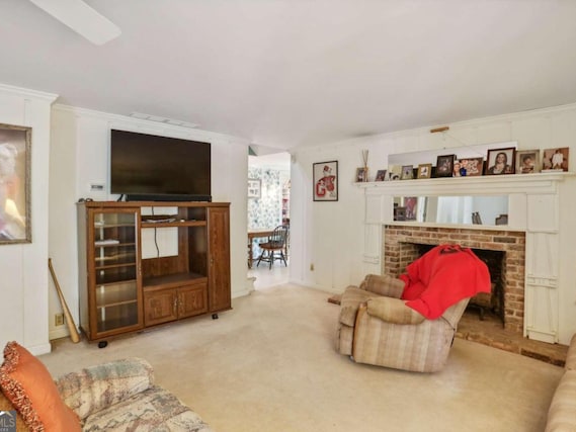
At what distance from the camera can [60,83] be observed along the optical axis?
8.28 ft

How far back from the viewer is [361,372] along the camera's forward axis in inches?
102

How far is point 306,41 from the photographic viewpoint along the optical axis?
6.32 ft

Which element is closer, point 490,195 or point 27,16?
point 27,16

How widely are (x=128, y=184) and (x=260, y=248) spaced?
414cm

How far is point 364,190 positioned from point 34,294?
3.97 meters

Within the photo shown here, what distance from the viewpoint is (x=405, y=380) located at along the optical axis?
2507 millimetres

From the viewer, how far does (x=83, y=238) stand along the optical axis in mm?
3085

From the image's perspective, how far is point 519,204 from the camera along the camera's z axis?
334 centimetres

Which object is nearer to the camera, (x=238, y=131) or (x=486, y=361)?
(x=486, y=361)

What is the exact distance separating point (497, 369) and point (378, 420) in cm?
135

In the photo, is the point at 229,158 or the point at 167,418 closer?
the point at 167,418

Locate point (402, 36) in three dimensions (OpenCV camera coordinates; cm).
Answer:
(67, -106, 190)

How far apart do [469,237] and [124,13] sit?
3.77 m

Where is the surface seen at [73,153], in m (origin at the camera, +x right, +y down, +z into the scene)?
(-2.26, -0.66, 3.22)

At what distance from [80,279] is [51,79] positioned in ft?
6.37

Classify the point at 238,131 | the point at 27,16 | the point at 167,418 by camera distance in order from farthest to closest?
1. the point at 238,131
2. the point at 27,16
3. the point at 167,418

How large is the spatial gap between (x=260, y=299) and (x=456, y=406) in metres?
2.83

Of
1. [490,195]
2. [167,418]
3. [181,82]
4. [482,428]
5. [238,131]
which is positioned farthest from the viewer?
[238,131]

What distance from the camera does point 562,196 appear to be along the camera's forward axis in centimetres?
315

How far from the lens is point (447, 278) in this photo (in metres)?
2.57

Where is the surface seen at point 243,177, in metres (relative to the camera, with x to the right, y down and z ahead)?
(-0.68, -0.58, 4.75)

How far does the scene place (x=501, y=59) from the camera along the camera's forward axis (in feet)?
7.17
